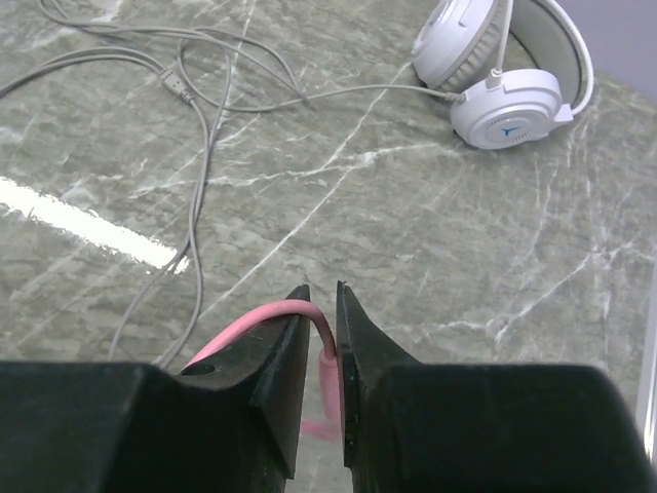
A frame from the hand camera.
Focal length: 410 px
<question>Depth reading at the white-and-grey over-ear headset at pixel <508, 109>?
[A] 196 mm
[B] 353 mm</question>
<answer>B</answer>
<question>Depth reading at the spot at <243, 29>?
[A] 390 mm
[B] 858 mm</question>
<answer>A</answer>
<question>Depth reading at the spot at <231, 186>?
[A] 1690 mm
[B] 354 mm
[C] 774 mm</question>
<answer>B</answer>
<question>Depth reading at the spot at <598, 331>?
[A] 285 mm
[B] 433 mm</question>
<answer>B</answer>
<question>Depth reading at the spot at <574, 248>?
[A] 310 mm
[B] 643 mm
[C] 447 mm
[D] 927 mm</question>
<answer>C</answer>
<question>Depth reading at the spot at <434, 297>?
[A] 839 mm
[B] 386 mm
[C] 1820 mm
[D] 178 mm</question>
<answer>B</answer>
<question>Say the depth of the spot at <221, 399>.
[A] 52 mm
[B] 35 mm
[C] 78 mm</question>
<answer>A</answer>
